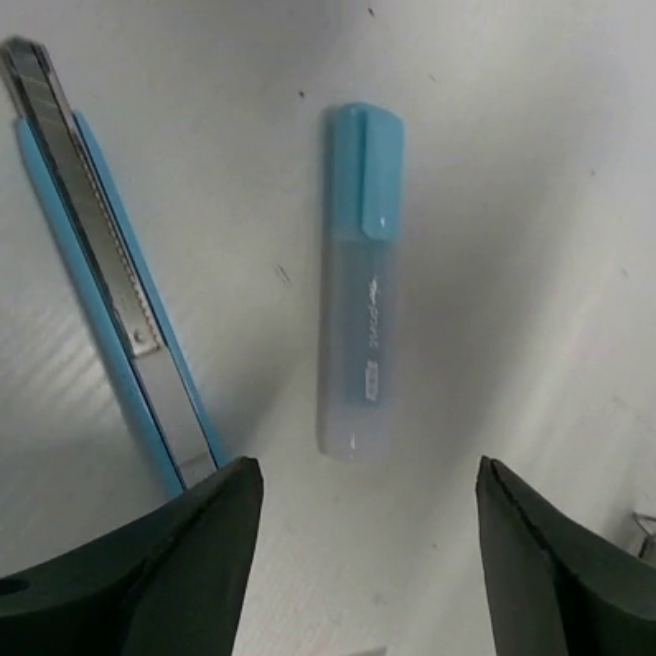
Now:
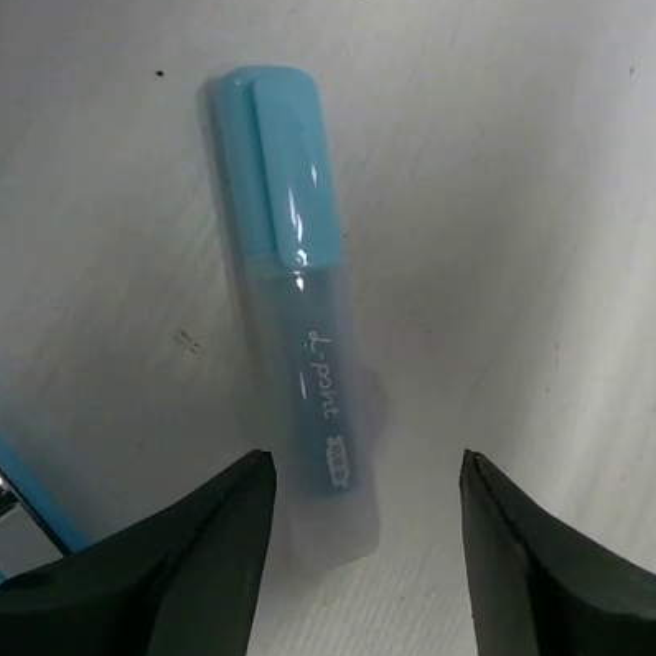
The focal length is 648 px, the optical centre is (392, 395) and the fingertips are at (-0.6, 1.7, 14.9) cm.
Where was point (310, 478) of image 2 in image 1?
[351, 388]
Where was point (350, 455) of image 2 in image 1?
[380, 379]
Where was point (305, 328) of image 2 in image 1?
[368, 279]
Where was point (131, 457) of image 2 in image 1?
[233, 343]
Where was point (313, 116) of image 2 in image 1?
[399, 144]
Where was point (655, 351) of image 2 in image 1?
[587, 378]
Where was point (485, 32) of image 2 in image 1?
[505, 120]
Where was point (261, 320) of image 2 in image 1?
[335, 271]
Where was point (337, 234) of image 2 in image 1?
[400, 223]
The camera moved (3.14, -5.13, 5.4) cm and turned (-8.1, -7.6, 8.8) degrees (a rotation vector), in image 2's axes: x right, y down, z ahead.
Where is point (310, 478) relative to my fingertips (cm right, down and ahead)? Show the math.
Match in image 1: (351, 388)
Lens distortion: small
Corrected for the turn = (351, 388) rotated by (8.1, 7.6, -8.8) degrees = (429, 296)
Disparity in y = 296 - 478 = -182 px
Pixels from centre = 296 - 395 = -99 px
Depth = (focal length * move down - pixels from centre * move ahead) / disparity = (648 * (-5.13) - (-99) * 5.4) / (-182) = (-3324.24 - (-534.6)) / (-182) = -2789.64 / (-182) = 15.3 cm
Right of the camera = (x - centre x) * depth / focal length = (310 - 392) * 15.3 / 648 = -1.9 cm
Down from the camera = (y - centre y) * depth / focal length = (478 - 395) * 15.3 / 648 = 2.0 cm
From the fingertips = (right, down, depth) - fingertips = (-1.9, 2.0, 15.3) - (-0.6, 1.7, 14.9) = (-1.3, 0.3, 0.4) cm
If I closed now, would that point be between the fingertips? yes
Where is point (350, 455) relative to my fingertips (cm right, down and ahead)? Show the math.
Match in image 1: (380, 379)
Lens distortion: small
Corrected for the turn = (380, 379) rotated by (8.1, 7.6, -8.8) degrees = (457, 282)
Disparity in y = 282 - 455 = -173 px
Pixels from centre = 282 - 395 = -113 px
Depth = (focal length * move down - pixels from centre * move ahead) / disparity = (648 * (-5.13) - (-113) * 5.4) / (-173) = (-3324.24 - (-610.2)) / (-173) = -2714.04 / (-173) = 15.7 cm
Right of the camera = (x - centre x) * depth / focal length = (350 - 392) * 15.7 / 648 = -1.0 cm
Down from the camera = (y - centre y) * depth / focal length = (455 - 395) * 15.7 / 648 = 1.5 cm
From the fingertips = (right, down, depth) - fingertips = (-1.0, 1.5, 15.7) - (-0.6, 1.7, 14.9) = (-0.4, -0.2, 0.8) cm
If I closed now, would that point be between the fingertips? maybe
